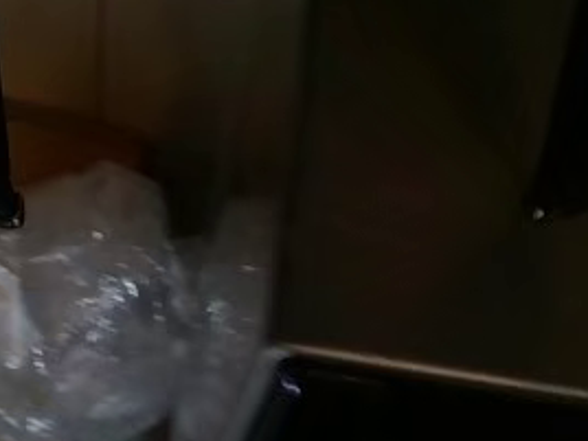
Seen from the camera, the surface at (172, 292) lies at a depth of 857 mm.
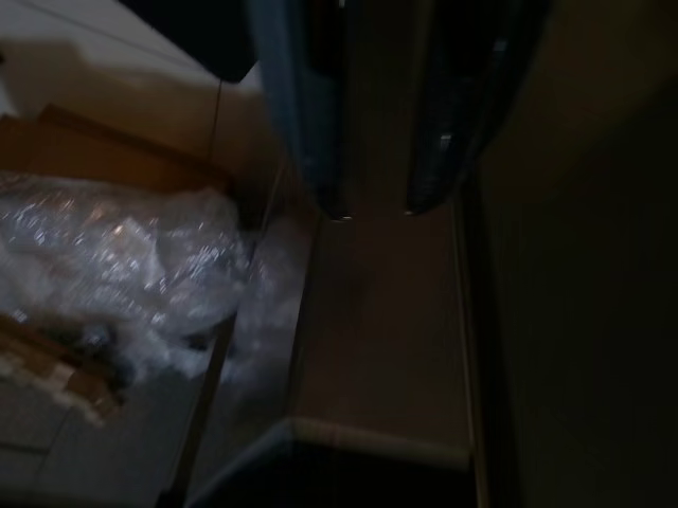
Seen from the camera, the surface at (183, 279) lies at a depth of 817 mm.
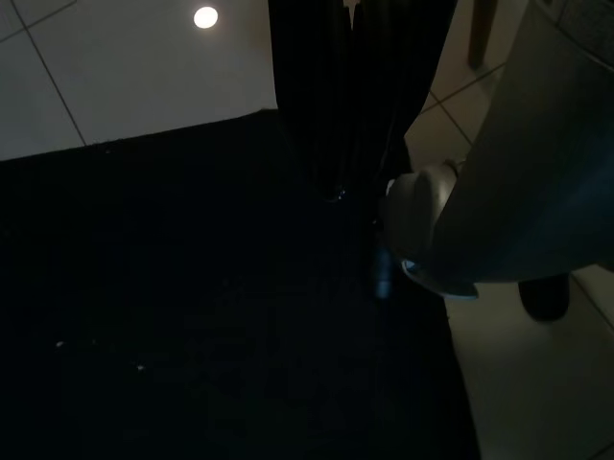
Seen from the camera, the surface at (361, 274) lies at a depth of 616 mm.
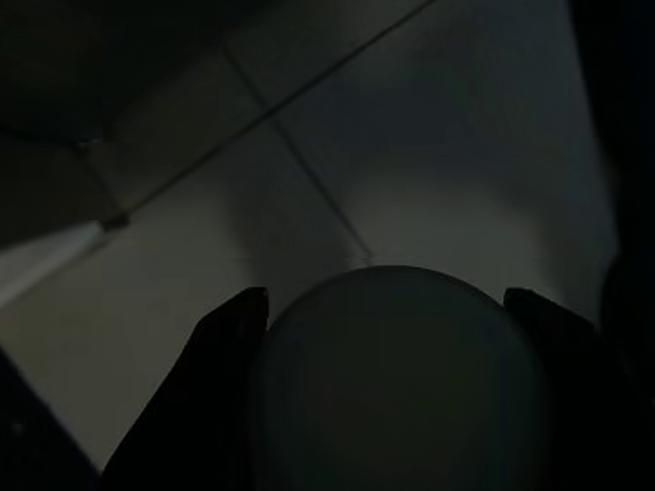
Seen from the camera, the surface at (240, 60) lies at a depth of 668 mm.
